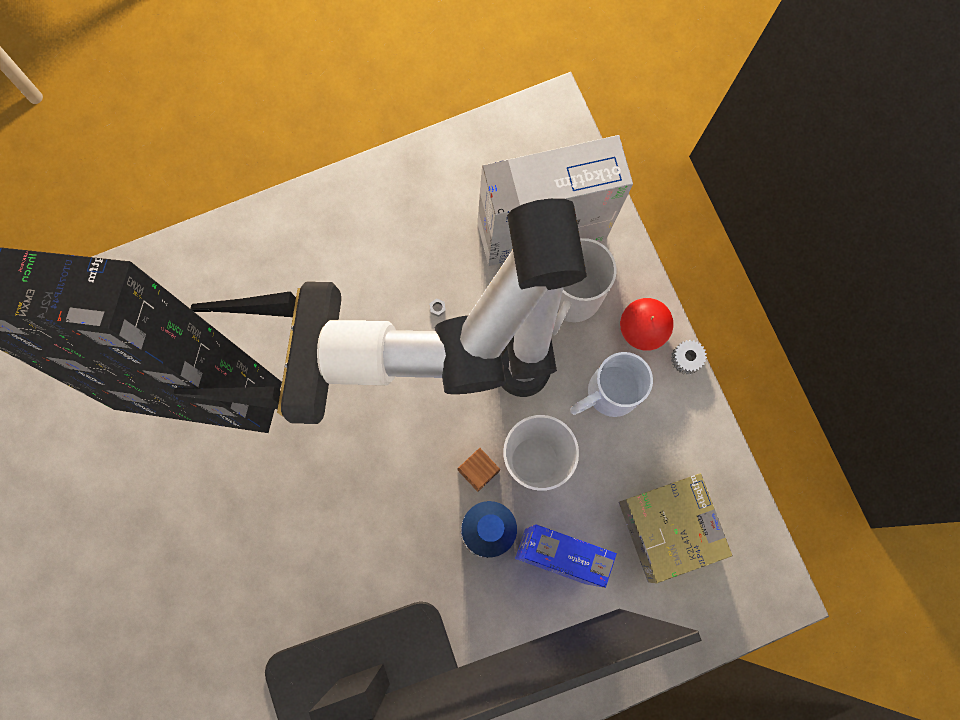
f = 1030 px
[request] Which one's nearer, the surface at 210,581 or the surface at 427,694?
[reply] surface at 427,694
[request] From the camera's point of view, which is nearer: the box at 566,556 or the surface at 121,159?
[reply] box at 566,556
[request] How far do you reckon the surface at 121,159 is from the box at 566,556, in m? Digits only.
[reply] 1.36
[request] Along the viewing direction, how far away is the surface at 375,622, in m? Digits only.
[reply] 1.23
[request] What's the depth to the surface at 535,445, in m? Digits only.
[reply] 1.29
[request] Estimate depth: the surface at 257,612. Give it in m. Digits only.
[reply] 1.24
